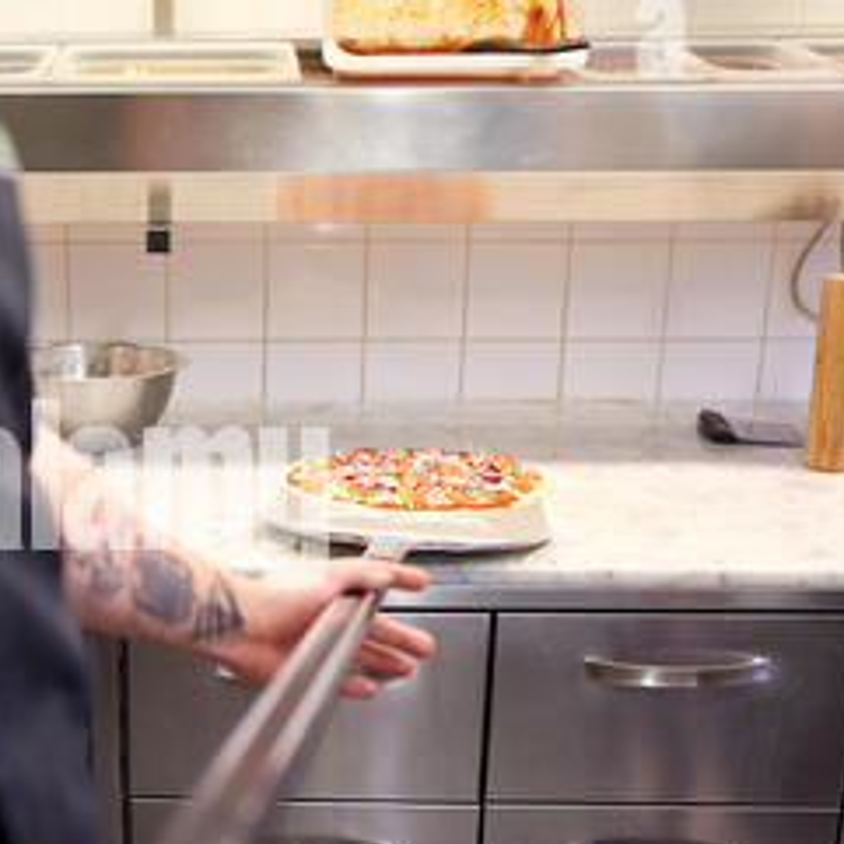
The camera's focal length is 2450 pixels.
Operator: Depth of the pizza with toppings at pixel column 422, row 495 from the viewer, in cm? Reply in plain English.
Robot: The camera sees the pizza with toppings at pixel column 422, row 495 at a depth of 282.9 centimeters.
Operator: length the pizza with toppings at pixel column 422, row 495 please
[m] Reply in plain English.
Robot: Judging from the image, the pizza with toppings at pixel column 422, row 495 is about 0.300 meters long.
